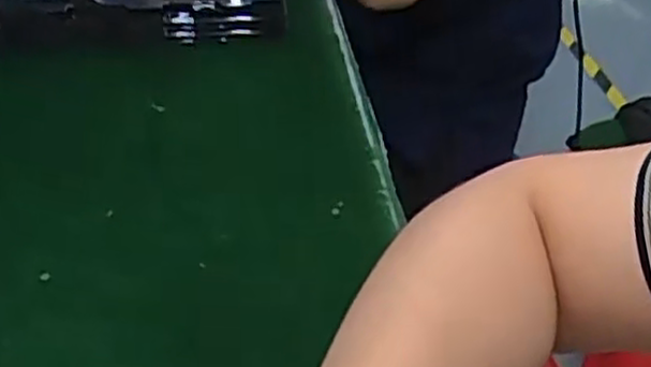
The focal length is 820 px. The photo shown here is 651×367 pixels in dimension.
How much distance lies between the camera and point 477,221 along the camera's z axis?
0.344 metres

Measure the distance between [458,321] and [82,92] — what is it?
1.250 feet

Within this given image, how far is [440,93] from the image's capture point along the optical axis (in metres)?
0.894

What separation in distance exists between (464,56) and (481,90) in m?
0.063

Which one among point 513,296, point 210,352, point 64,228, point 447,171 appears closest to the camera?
point 513,296

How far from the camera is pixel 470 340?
11.88 inches

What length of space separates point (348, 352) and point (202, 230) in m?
0.163

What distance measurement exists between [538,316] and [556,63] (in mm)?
652

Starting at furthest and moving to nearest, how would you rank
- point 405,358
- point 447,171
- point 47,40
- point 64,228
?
point 447,171 → point 47,40 → point 64,228 → point 405,358

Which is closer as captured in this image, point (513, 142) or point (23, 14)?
point (23, 14)

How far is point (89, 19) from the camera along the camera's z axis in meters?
0.583

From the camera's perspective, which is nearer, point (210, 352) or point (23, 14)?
point (210, 352)

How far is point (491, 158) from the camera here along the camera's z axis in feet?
3.240

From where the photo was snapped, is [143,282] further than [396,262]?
Yes

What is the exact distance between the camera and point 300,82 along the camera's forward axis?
62.8 centimetres

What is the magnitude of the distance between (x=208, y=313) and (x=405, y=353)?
13.3cm

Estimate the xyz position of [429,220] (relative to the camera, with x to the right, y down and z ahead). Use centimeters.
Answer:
(4.5, 1.6, 35.3)

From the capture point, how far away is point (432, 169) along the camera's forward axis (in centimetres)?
97.2

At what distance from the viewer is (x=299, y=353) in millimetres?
365

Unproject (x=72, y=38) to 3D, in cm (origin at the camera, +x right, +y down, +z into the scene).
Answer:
(-18.1, -10.4, 58.3)

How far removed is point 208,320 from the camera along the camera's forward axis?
38.1 cm

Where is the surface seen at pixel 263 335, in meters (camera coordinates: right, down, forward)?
(-0.028, 0.069, 0.376)

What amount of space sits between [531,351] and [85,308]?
0.673 ft
